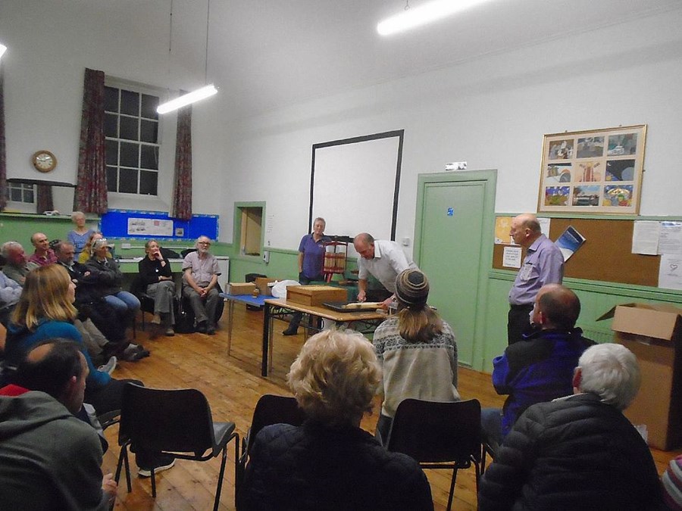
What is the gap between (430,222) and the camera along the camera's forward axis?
5.52m

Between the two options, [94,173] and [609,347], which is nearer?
[609,347]

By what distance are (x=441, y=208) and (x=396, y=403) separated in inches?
138

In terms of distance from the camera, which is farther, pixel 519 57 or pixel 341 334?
pixel 519 57

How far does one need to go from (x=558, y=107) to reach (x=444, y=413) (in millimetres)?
3598

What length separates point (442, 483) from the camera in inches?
110

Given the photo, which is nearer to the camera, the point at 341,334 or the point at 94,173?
the point at 341,334

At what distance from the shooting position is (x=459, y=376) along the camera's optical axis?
15.9 ft

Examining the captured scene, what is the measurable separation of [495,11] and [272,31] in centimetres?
308

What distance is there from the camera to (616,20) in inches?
162

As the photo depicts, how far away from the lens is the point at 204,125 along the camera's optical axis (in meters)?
8.78

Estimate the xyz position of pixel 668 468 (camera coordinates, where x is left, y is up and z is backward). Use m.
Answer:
(-0.95, -0.62, -1.40)

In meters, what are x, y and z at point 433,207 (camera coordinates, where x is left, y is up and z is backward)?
(-1.05, 0.54, -5.48)

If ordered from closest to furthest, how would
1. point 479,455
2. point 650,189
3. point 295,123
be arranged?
point 479,455 < point 650,189 < point 295,123

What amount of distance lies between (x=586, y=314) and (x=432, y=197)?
6.69 feet

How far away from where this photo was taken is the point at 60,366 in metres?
1.49

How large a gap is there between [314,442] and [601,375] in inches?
34.2

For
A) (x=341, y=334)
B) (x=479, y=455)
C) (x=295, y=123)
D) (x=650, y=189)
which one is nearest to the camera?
(x=341, y=334)

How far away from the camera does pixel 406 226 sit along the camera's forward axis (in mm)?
5797

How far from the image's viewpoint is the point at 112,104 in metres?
7.99

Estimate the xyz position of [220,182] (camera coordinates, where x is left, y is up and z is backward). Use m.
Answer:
(2.28, 1.38, -9.17)

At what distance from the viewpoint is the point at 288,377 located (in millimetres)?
1371

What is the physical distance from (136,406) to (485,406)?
9.58 feet
